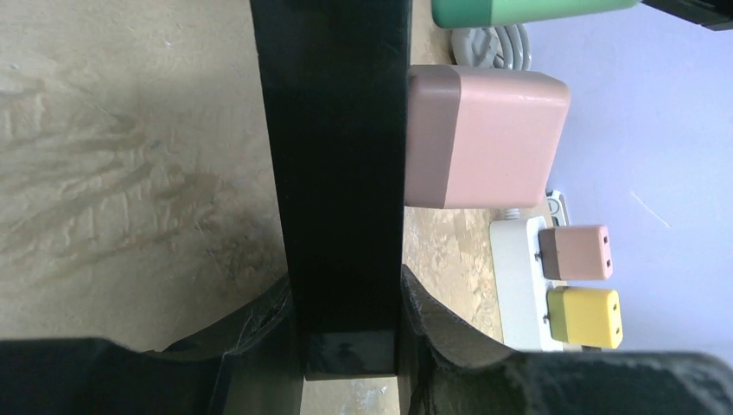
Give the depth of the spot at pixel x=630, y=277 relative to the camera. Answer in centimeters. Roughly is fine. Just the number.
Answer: 45
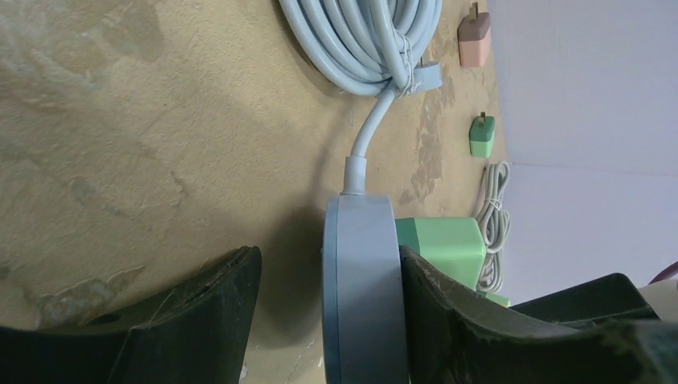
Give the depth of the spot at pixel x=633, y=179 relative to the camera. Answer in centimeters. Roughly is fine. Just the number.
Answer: 74
